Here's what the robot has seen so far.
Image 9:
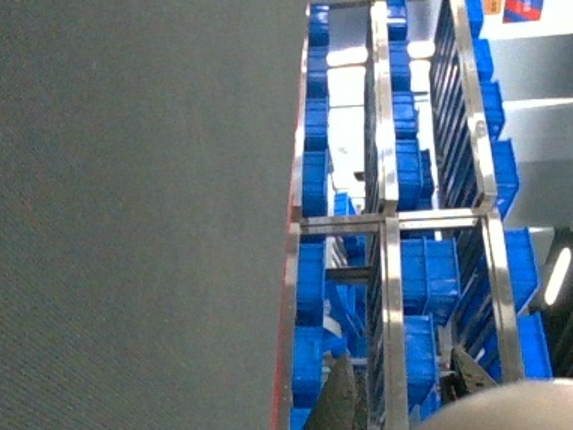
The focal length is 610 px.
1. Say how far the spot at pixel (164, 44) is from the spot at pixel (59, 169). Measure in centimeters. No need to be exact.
Around 18 cm
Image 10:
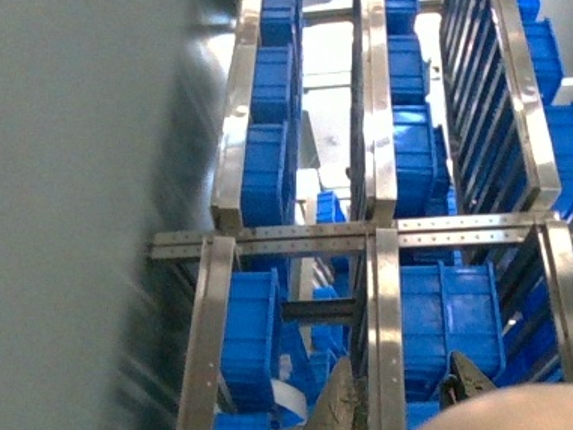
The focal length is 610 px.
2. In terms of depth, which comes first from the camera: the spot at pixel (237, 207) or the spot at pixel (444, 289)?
The spot at pixel (444, 289)
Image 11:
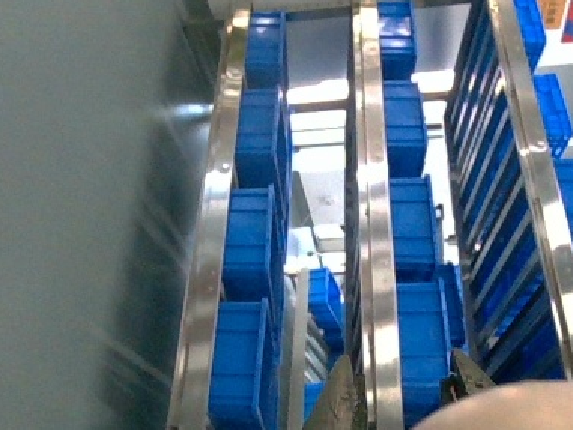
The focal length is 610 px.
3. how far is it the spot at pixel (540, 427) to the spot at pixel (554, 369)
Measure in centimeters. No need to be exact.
Around 187 cm
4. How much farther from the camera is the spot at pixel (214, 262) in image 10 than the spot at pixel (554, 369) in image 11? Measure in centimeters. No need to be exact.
31 cm
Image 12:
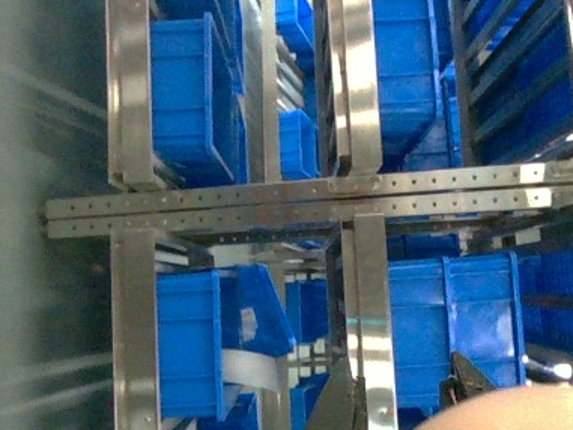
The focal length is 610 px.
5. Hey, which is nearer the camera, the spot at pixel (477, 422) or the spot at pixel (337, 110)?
The spot at pixel (477, 422)
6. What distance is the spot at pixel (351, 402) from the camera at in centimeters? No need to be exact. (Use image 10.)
Around 9 cm
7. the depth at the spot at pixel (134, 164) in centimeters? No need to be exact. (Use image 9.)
Around 38 cm
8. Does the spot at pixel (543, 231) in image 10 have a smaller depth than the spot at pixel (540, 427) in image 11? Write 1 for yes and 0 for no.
0
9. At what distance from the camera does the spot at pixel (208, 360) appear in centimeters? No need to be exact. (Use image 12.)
Around 144 cm
